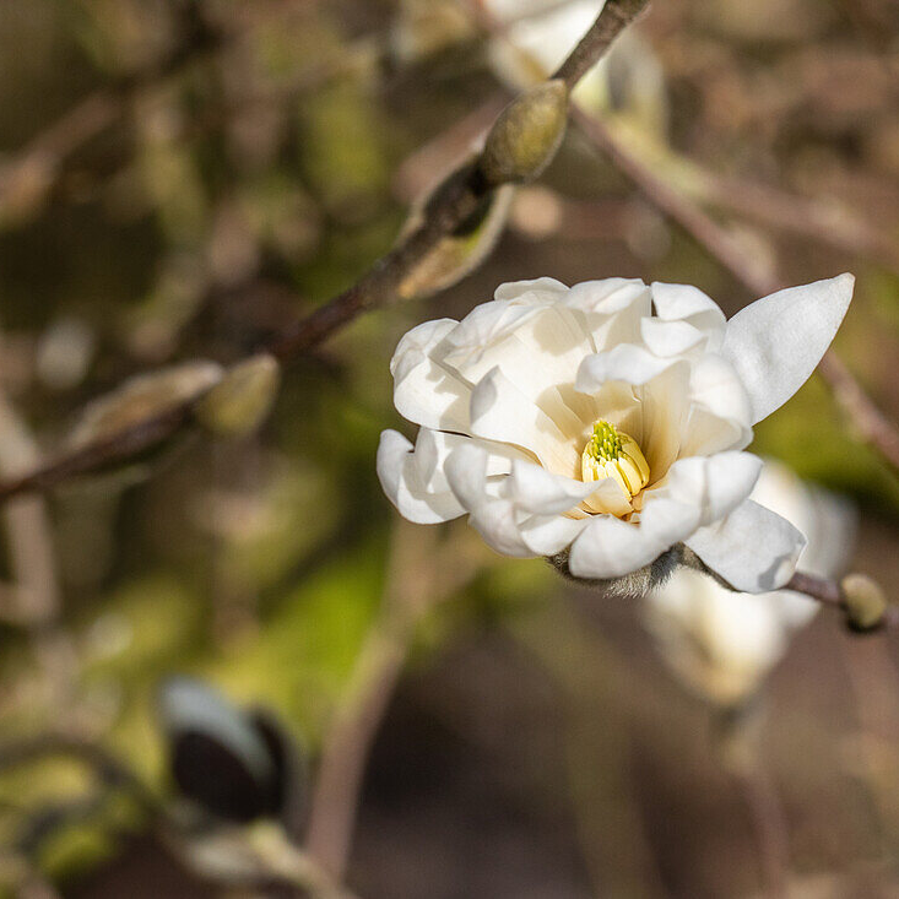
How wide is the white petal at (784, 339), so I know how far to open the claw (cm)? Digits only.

1.4

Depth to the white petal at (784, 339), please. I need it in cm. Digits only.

24.0

